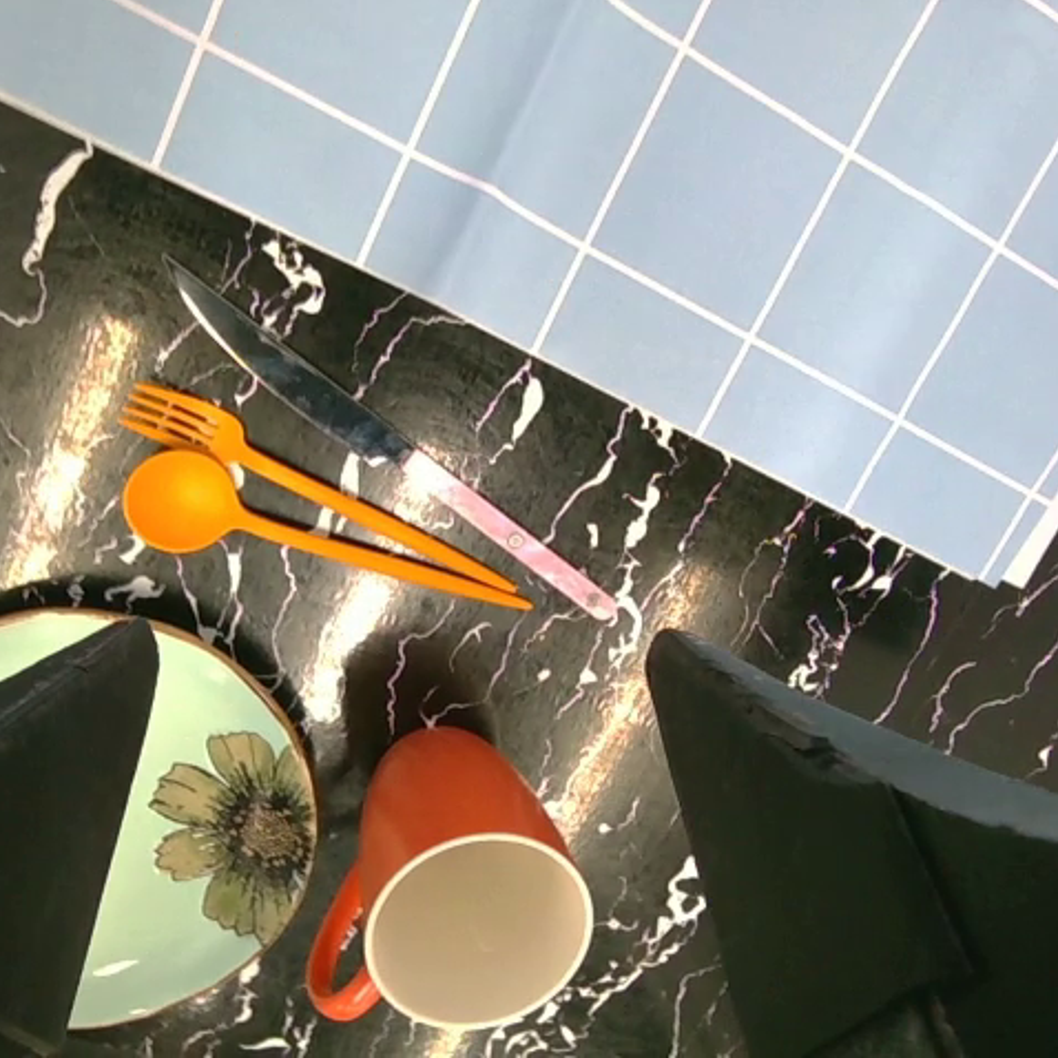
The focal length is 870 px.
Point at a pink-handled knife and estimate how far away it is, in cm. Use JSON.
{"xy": [266, 359], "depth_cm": 33.8}
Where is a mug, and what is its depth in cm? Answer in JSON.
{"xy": [468, 893], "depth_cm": 36.4}
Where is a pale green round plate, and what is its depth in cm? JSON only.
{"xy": [213, 857], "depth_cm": 38.7}
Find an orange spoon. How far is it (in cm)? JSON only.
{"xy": [182, 505], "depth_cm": 34.0}
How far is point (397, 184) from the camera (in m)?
0.328
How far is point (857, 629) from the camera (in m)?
0.409
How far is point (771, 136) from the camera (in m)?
0.342
